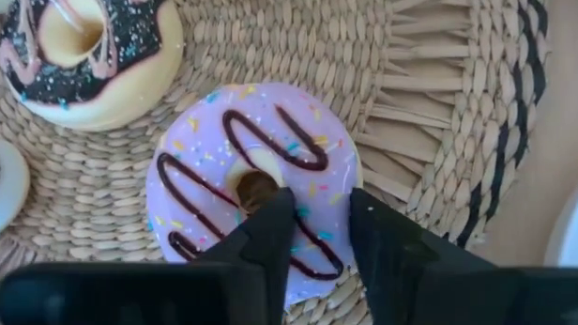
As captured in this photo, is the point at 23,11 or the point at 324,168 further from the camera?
the point at 23,11

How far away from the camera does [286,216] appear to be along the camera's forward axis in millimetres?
86

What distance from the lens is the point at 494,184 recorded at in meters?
0.120

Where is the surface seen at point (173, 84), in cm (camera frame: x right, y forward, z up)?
(-5.8, 15.1, 3.9)

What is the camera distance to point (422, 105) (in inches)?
5.18

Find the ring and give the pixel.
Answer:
[312, 193]

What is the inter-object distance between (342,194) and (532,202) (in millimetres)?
81

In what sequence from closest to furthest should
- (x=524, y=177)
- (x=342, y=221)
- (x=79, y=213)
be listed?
(x=342, y=221)
(x=524, y=177)
(x=79, y=213)

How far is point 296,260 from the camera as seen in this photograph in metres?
0.104

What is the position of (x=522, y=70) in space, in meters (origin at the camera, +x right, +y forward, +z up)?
(0.098, 0.127, 0.039)

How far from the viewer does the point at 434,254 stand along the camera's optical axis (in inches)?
2.45

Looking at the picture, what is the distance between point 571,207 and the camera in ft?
0.385

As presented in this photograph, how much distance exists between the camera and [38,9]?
0.130m

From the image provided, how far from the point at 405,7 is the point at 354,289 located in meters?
0.127

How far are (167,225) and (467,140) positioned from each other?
0.123m

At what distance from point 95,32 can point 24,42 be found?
0.028 meters

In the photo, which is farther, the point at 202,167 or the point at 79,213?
the point at 79,213

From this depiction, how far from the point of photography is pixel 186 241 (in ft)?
0.362
